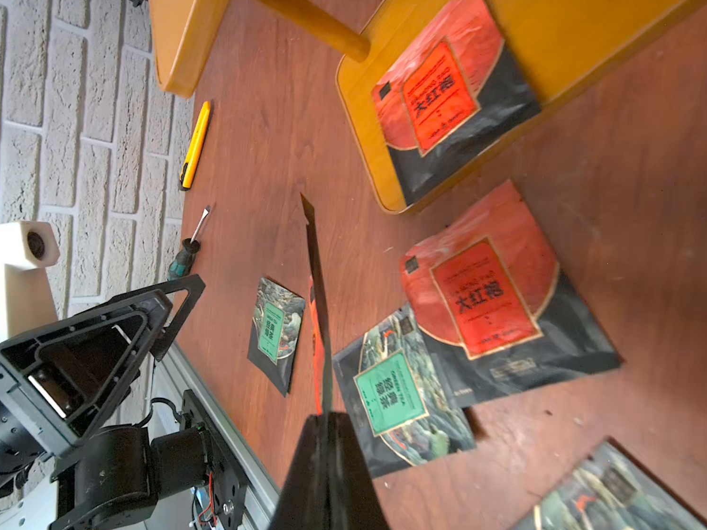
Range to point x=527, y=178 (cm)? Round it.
Looking through the camera, point x=527, y=178 is about 16 cm away.
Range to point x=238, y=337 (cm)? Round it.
Looking through the camera, point x=238, y=337 is about 38 cm away.
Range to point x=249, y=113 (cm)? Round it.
Looking through the camera, point x=249, y=113 is about 38 cm away.
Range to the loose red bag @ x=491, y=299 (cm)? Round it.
Looking through the camera, the loose red bag @ x=491, y=299 is about 17 cm away.
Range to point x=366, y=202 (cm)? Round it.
Looking through the camera, point x=366, y=202 is about 24 cm away.
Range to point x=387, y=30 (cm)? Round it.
Looking through the camera, point x=387, y=30 is about 22 cm away.
